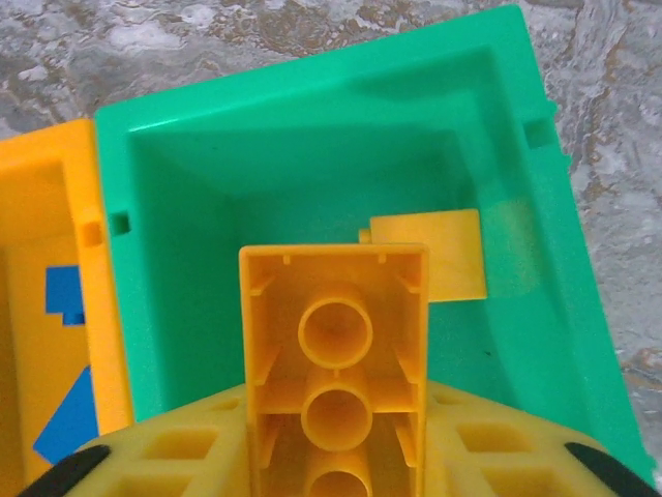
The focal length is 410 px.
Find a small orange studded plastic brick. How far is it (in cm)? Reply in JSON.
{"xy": [336, 313], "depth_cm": 8.3}
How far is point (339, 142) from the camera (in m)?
0.140
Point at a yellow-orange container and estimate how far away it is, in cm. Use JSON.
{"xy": [52, 212], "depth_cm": 15.9}
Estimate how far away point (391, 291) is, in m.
0.083
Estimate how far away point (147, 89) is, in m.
0.201
